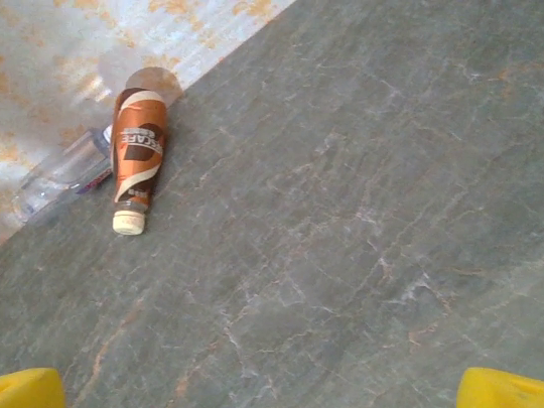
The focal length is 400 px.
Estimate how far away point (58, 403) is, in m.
0.093
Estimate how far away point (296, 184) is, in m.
0.357
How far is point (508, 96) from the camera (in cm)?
29.2
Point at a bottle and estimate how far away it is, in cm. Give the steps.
Position in the image: (65, 175)
Opposite edges: (52, 155), (78, 195)
Apparent span = √((78 - 52)² + (195 - 155)²) = 48 px
Real span ≈ 5.8 cm
Depth = focal length × real span / apparent span = 400 × 5.8 / 48 = 48.3 cm
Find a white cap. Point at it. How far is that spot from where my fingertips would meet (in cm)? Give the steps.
Where the fingertips would meet: pixel (260, 386), depth ≈ 9.3 cm
White cap: pixel (128, 222), depth ≈ 41.4 cm
Forward = object depth - fingertip depth = 41.4 - 9.3 = 32.1 cm
Right of the fingertips ≈ -13.8 cm
Down from the fingertips ≈ -5.2 cm
Distance = √(forward² + right² + down²) = √(32.1² + (-13.8)² + (-5.2)²) = 35.3 cm
